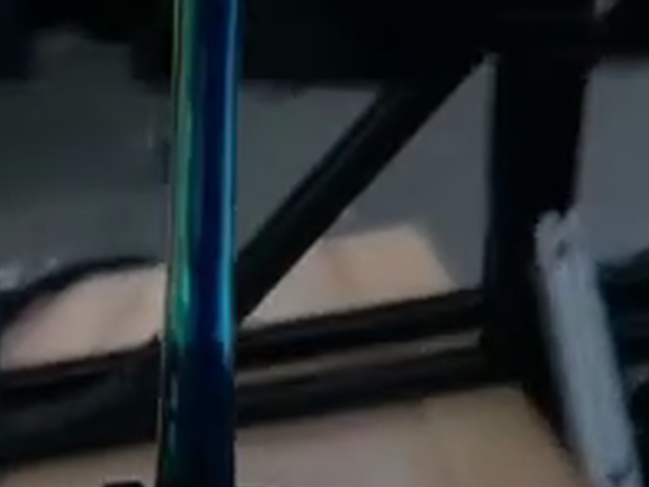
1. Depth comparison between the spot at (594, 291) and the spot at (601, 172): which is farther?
The spot at (601, 172)
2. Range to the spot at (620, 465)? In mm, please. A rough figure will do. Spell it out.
Five hundred sixty millimetres
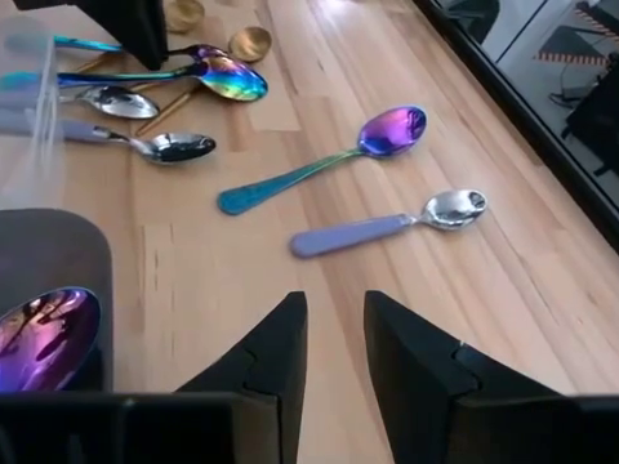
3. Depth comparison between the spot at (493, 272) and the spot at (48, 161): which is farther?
The spot at (493, 272)
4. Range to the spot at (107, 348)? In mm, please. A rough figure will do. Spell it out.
One hundred seventy-one millimetres
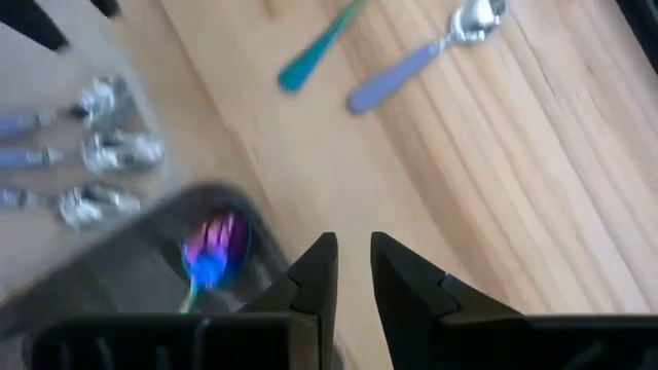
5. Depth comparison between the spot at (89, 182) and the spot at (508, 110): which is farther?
The spot at (508, 110)
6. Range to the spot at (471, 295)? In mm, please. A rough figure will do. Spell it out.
Sixty-six millimetres
